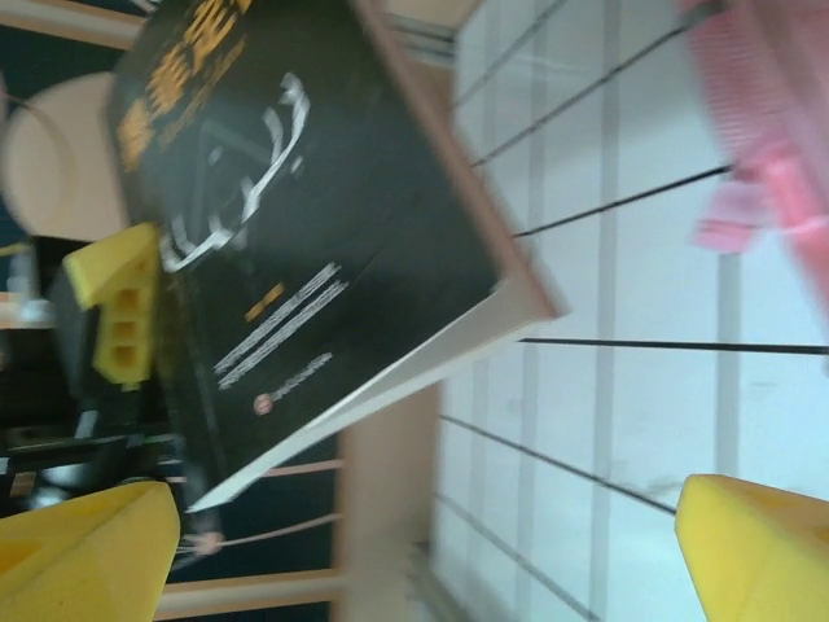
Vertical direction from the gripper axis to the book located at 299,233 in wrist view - Up
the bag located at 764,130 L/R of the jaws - Right
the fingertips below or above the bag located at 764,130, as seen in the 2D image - Below
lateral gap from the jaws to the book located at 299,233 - 3.7 centimetres left
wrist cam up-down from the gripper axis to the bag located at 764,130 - 4.8 centimetres up
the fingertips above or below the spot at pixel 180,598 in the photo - Above
